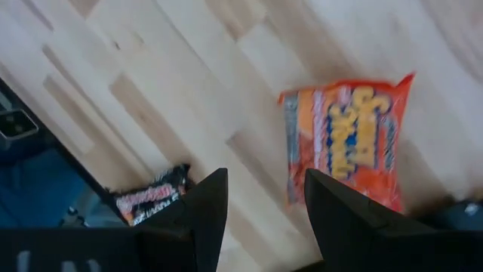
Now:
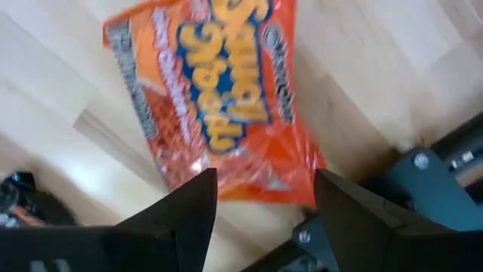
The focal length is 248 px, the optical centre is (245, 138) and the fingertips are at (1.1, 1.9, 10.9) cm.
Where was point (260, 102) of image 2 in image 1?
[372, 155]
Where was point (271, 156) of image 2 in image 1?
[370, 188]
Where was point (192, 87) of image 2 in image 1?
[329, 138]
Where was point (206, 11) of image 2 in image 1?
[348, 99]
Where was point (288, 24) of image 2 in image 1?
[399, 117]
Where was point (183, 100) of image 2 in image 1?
[321, 144]
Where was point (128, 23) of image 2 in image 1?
[297, 96]
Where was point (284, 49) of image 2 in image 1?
[394, 131]
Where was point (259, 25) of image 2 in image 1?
[380, 114]
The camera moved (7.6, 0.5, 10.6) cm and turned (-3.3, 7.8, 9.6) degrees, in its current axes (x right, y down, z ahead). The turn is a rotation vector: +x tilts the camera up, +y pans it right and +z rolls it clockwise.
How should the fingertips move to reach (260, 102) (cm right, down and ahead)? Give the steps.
In image 1: (372, 155)
Lens distortion: small
With the camera's turn undone = (372, 155) rotated by (3.3, -7.8, -9.6) degrees = (332, 123)
Disparity in x = 332 − 260 = 72 px
Pixels from centre = 332 − 245 = 87 px
Depth = (focal length × move right − pixels from centre × move ahead) ÷ disparity = (248 × 7.6 − 87 × 10.6) ÷ 72 = (1884.8 − 922.2) ÷ 72 = 962.6 ÷ 72 = 13.4 cm
Right of the camera = (x − centre x) × depth ÷ focal length = (260 − 245) × 13.4 ÷ 248 = 0.8 cm
Down from the camera = (y − centre y) × depth ÷ focal length = (102 − 138) × 13.4 ÷ 248 = -1.9 cm
Offset = (right, down, depth) − fingertips = (0.8, -1.9, 13.4) − (1.1, 1.9, 10.9) = (-0.3, -3.8, 2.5) cm
If I closed now, would that point be between the fingertips? no
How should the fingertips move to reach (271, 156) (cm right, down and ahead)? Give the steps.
In image 1: (370, 188)
Lens distortion: small
With the camera's turn undone = (370, 188) rotated by (3.3, -7.8, -9.6) degrees = (334, 154)
Disparity in x = 334 − 271 = 63 px
Pixels from centre = 334 − 245 = 89 px
Depth = (focal length × move right − pixels from centre × move ahead) ÷ disparity = (248 × 7.6 − 89 × 10.6) ÷ 63 = (1884.8 − 943.4) ÷ 63 = 941.4 ÷ 63 = 14.9 cm
Right of the camera = (x − centre x) × depth ÷ focal length = (271 − 245) × 14.9 ÷ 248 = 1.6 cm
Down from the camera = (y − centre y) × depth ÷ focal length = (156 − 138) × 14.9 ÷ 248 = 1.1 cm
Offset = (right, down, depth) − fingertips = (1.6, 1.1, 14.9) − (1.1, 1.9, 10.9) = (0.5, -0.8, 4.0) cm
If I closed now, would that point be between the fingertips? no
